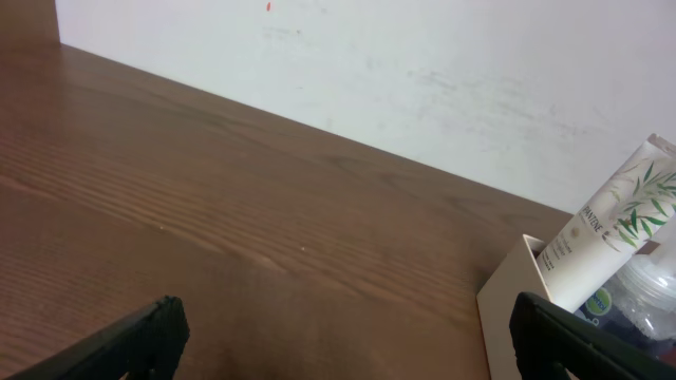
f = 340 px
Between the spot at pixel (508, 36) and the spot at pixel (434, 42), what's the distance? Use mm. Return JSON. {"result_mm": 107}
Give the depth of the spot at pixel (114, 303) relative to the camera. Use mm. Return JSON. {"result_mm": 248}
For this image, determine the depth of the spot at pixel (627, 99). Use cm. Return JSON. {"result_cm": 52.5}
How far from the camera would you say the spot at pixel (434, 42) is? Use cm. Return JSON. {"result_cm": 52.3}
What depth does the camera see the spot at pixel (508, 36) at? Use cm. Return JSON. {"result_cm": 50.5}
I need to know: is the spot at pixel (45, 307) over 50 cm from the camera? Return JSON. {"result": false}
